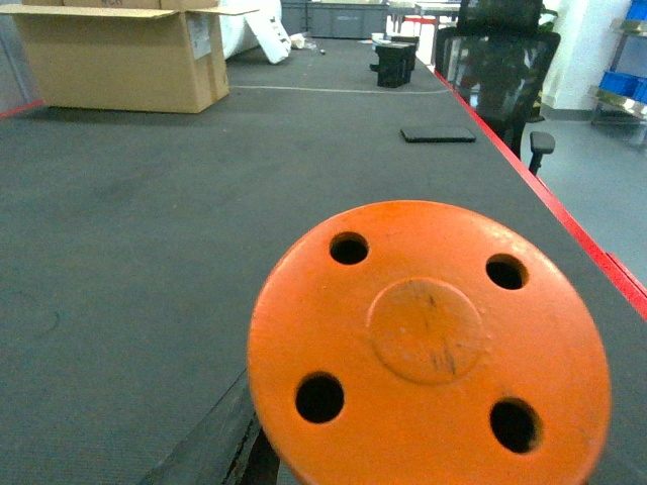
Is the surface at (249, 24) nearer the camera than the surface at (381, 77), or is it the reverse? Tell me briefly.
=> The surface at (381, 77) is closer.
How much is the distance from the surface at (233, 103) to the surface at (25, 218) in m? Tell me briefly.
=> Estimated: 0.74 meters.
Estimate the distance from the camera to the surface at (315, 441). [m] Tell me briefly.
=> 0.06 meters or so.
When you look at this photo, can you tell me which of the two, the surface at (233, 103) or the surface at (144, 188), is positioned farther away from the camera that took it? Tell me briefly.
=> Farther: the surface at (233, 103)
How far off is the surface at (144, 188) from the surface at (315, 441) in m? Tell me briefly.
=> Looks like 0.75 meters.
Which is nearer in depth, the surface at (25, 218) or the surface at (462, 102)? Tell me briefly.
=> The closer one is the surface at (25, 218).
